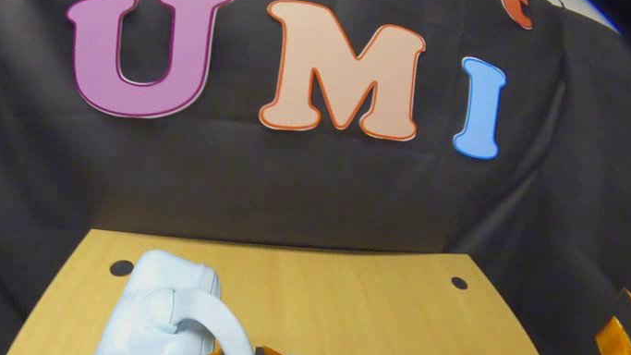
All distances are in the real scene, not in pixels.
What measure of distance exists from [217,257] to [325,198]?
0.292 metres

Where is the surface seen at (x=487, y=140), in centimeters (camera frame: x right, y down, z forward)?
(47.3, -13.5, 70.7)

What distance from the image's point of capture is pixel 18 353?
19.3 cm

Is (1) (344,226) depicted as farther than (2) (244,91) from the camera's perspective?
Yes

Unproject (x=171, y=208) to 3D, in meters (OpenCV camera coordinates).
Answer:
(-0.326, 0.073, 0.611)

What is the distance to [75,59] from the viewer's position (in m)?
0.375

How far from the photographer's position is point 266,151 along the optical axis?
0.594 meters

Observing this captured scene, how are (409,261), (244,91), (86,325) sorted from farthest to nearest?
(409,261) → (244,91) → (86,325)

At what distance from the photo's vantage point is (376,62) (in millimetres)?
543

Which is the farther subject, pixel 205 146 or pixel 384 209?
pixel 384 209

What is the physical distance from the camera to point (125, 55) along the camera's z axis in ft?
1.357

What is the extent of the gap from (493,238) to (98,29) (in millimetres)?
1110

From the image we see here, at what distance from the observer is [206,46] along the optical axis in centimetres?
44.8

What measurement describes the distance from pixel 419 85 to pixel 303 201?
0.403 metres

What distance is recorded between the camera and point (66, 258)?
23.29 inches

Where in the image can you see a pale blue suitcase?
[138,334]

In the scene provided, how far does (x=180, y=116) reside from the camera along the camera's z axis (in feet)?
1.678

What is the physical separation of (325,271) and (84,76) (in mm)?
682
